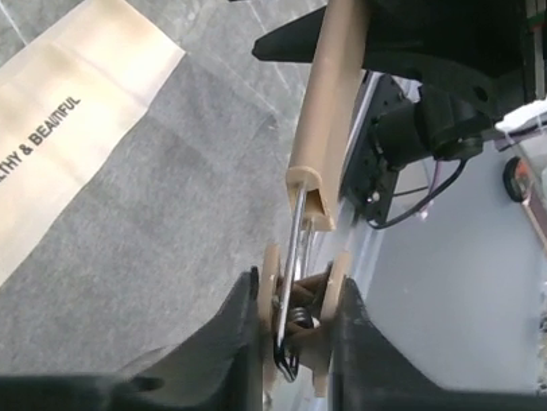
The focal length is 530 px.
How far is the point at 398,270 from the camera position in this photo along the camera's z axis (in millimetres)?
579

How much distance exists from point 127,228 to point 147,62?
0.131 meters

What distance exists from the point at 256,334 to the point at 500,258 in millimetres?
741

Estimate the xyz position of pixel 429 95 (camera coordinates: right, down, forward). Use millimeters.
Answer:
(158, -112, 524)

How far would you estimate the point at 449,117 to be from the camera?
1.653ft

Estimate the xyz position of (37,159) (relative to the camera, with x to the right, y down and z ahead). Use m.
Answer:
(-0.146, -0.028, 0.343)

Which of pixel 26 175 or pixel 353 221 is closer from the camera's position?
pixel 26 175

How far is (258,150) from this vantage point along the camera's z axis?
0.475 metres

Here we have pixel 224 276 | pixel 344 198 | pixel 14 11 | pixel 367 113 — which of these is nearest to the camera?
pixel 14 11

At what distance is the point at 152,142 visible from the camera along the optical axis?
40.3 cm

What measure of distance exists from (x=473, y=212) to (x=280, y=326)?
0.676 meters

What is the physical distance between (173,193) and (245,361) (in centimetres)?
31.1

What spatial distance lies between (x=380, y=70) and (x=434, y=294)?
0.455 m

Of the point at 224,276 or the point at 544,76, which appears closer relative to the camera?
the point at 544,76

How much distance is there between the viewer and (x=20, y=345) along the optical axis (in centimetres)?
31.0

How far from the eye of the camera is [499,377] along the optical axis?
0.687 metres

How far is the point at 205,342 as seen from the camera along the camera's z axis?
9.6 centimetres

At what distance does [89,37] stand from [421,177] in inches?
16.66

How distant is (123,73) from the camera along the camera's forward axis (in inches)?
15.68

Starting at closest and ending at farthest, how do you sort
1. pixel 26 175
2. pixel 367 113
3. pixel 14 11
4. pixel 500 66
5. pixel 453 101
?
pixel 500 66
pixel 26 175
pixel 14 11
pixel 453 101
pixel 367 113

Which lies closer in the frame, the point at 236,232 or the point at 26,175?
the point at 26,175

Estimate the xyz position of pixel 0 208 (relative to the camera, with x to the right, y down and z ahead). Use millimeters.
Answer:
(-158, 2, 323)

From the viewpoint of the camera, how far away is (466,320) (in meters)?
0.660
